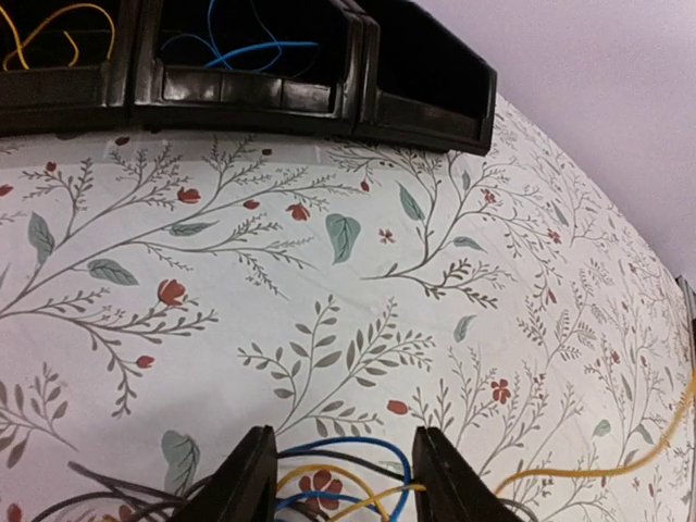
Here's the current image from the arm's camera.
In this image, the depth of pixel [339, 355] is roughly 15 centimetres.
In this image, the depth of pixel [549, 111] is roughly 51 centimetres.
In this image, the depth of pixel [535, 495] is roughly 14 centimetres.
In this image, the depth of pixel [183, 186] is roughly 17 centimetres.
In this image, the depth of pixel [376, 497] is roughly 12 centimetres.
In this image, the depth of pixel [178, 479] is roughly 10 centimetres.
